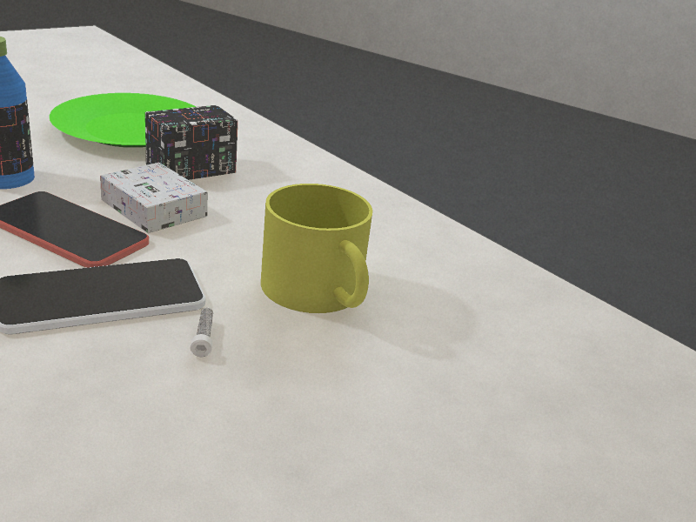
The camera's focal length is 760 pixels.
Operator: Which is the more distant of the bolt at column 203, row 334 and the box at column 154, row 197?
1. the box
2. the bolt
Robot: 1. the box
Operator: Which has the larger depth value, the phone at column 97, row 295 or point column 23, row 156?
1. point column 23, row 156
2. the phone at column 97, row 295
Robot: 1. point column 23, row 156
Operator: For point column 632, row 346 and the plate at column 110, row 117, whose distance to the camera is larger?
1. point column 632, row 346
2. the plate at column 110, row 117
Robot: 2. the plate at column 110, row 117
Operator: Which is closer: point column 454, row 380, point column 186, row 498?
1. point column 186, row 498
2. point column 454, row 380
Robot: 1. point column 186, row 498
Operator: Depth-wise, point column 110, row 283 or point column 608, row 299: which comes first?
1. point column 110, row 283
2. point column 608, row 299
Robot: 1. point column 110, row 283
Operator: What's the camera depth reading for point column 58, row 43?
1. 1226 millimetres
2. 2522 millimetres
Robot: 1. 1226 millimetres
